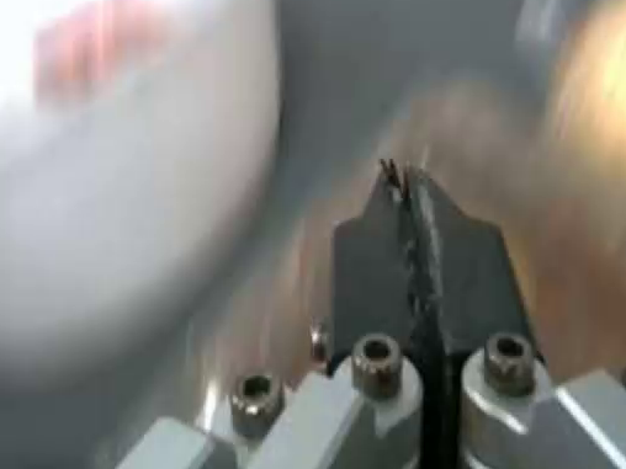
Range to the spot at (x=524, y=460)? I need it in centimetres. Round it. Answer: Around 9cm.
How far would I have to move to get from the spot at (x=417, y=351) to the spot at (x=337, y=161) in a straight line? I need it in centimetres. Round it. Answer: About 22cm.
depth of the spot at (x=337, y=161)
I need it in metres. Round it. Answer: That's 0.32m.
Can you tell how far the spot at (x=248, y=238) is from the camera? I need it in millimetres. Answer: Looks like 304mm.
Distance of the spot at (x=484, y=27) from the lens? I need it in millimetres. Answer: I'd estimate 360mm.
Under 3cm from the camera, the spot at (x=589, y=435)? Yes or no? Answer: no
